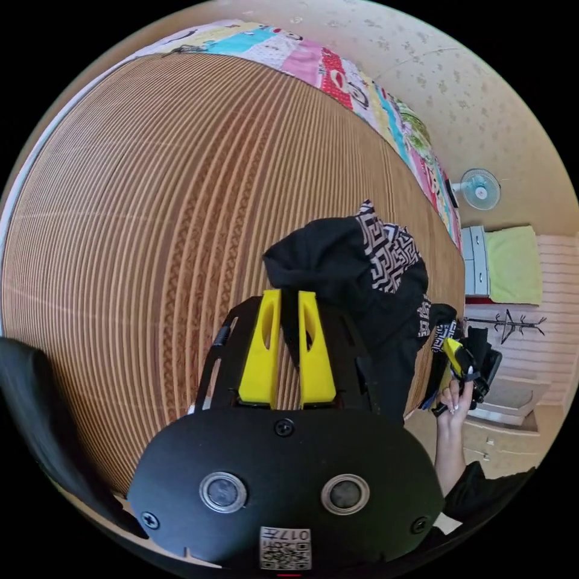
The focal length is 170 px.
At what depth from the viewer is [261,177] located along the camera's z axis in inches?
7.40

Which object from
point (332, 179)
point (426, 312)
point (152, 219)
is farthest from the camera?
point (426, 312)

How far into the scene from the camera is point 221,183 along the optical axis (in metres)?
0.164

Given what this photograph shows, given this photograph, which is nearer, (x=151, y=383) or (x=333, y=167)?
(x=151, y=383)

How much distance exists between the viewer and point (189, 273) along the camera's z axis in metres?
0.157

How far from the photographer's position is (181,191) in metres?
0.142

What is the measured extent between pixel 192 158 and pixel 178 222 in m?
0.087

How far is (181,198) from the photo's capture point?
0.470 ft

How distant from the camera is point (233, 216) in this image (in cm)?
17.7

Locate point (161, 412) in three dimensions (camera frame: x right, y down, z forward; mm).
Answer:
(-155, 137, 134)

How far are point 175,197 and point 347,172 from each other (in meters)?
0.297

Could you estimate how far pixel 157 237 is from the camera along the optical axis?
13.5 centimetres

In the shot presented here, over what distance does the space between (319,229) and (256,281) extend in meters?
0.114

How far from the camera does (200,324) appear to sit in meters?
0.164

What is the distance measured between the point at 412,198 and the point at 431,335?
1.703 feet

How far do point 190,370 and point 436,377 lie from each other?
915mm

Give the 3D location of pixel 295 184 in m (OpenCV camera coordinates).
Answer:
(0.003, -0.160, 0.214)

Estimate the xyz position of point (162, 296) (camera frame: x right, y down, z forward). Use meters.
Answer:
(-0.133, 0.000, 0.142)

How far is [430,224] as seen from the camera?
1.735ft

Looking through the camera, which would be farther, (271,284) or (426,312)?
(426,312)

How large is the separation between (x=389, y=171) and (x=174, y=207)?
513 millimetres

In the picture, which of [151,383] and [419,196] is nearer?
[151,383]

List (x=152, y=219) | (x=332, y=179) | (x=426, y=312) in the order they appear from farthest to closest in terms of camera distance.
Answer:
1. (x=426, y=312)
2. (x=332, y=179)
3. (x=152, y=219)
